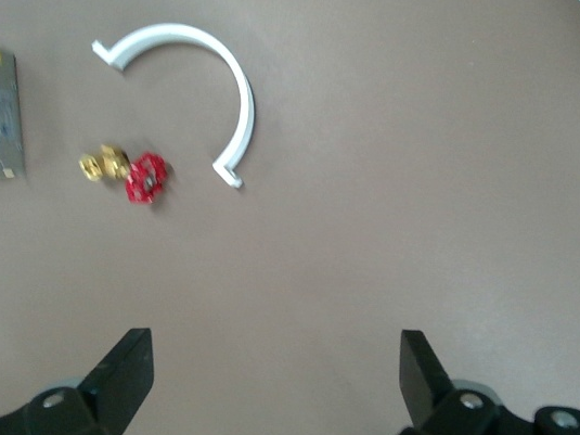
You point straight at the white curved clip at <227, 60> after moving 6.4 cm left and 17.1 cm up.
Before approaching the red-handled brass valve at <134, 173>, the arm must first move 14.4 cm left and 6.1 cm up.
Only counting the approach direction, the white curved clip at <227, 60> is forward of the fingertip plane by 26.4 cm.
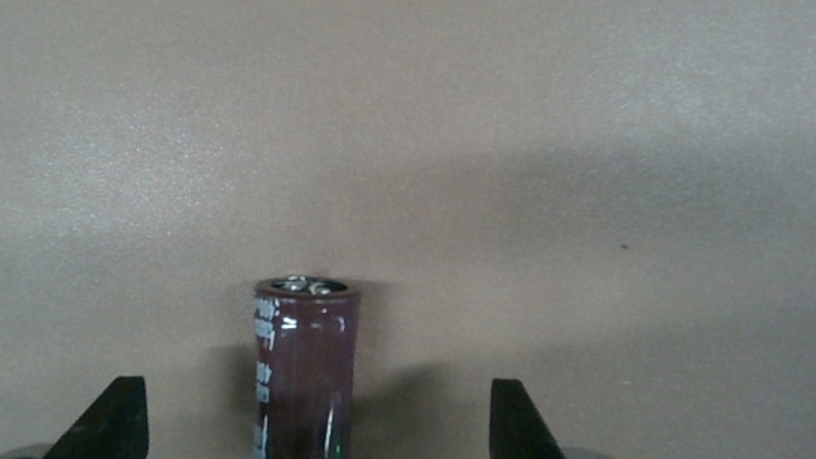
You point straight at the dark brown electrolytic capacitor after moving 0.3 cm left and 1.0 cm up.
